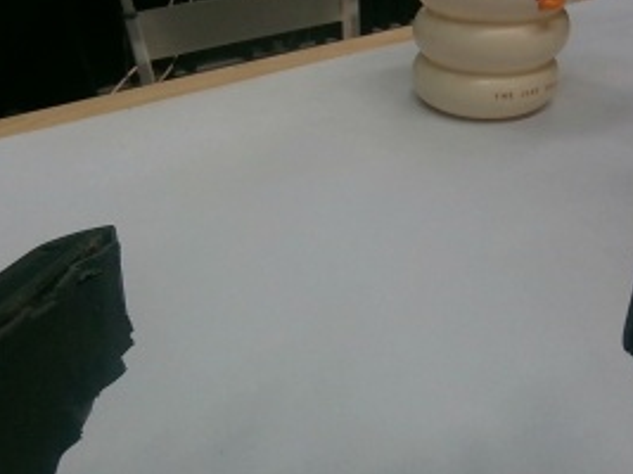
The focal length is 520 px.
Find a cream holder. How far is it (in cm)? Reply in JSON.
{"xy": [491, 36], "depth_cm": 31.3}
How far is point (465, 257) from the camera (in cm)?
24.0
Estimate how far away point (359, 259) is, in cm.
24.3
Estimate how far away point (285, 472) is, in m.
0.163
